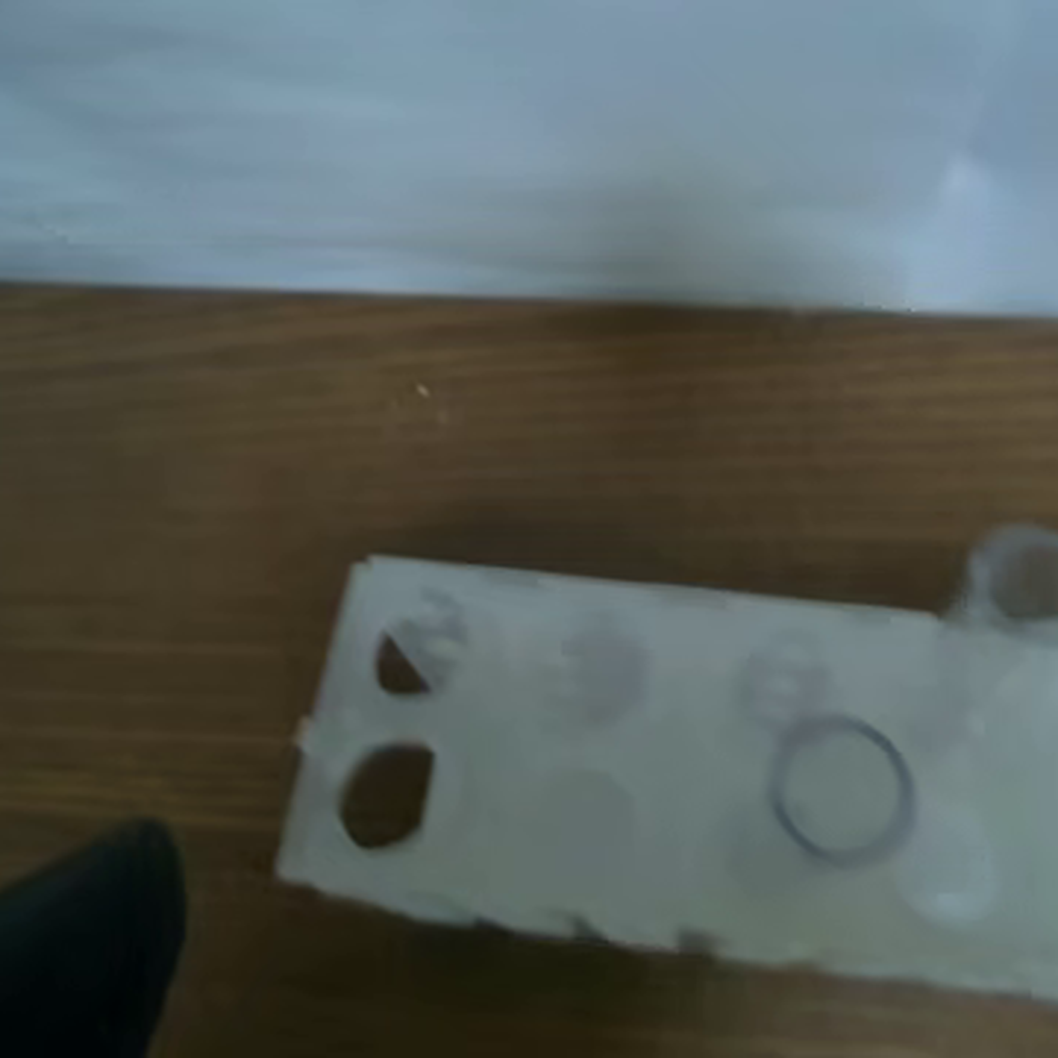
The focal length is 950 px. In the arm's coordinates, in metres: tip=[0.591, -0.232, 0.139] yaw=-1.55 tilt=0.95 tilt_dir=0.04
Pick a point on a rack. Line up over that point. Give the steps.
Rack: pixel (656, 847)
Where the gripper would land: (645, 934)
Gap right in the picture ≈ 0.001 m
Gap up in the picture ≈ 0.013 m
Picture right, in the arm's axes = (cos(yaw), sin(yaw)) = (cos(-1.55), sin(-1.55)) = (0.021, -1.000)
Picture up, in the arm's axes = (-sin(yaw), cos(yaw)) = (1.000, 0.021)
Move = gap right · picture right + gap up · picture up = 0.001 · (0.021, -1.000) + 0.013 · (1.000, 0.021) = (0.013, -0.001) m
Target = tip + move = (0.591, -0.232) + (0.013, -0.001) = (0.604, -0.233) m
Length of the move = √(0.013² + (-0.001)²) = 0.013 m
Lined up to begin with (within 0.02 m)? 0.013 < 0.02, so yes
